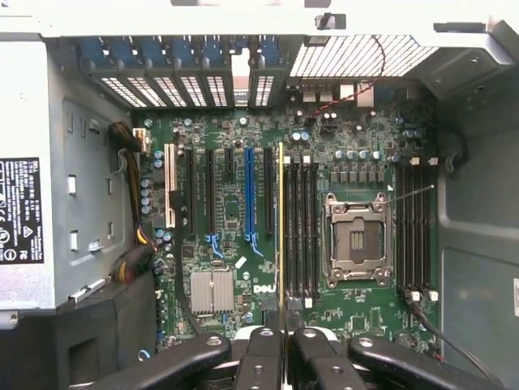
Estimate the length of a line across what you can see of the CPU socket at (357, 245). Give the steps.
Physical size ≈ 8.4 cm
Edges: (356, 202), (358, 280)
Apparent size = √((358 − 356)² + (280 − 202)²) = 78 px
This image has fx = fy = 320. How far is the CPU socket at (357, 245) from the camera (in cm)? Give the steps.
Distance = focal length × physical size / apparent size = 320 × 8.4 / 78 = 34.5 cm
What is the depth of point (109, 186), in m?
0.280
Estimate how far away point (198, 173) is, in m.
0.340
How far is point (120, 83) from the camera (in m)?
0.254
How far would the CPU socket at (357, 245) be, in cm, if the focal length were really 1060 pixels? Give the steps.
Distance = focal length × physical size / apparent size = 1060 × 8.4 / 78 = 114.2 cm
